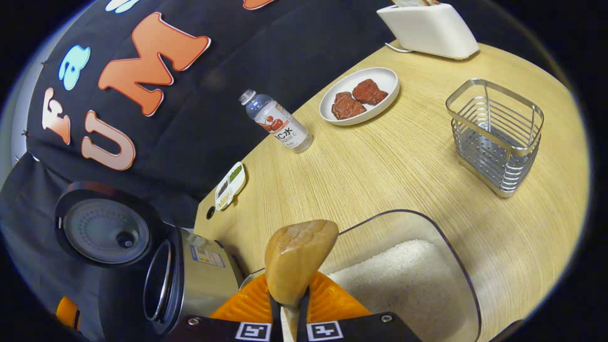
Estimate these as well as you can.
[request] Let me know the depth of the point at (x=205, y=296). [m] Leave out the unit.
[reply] 0.189
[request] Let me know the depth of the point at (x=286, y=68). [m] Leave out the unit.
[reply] 0.549
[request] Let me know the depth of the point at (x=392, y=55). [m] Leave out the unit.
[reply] 0.441
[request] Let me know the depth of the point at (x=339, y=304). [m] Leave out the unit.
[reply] 0.085
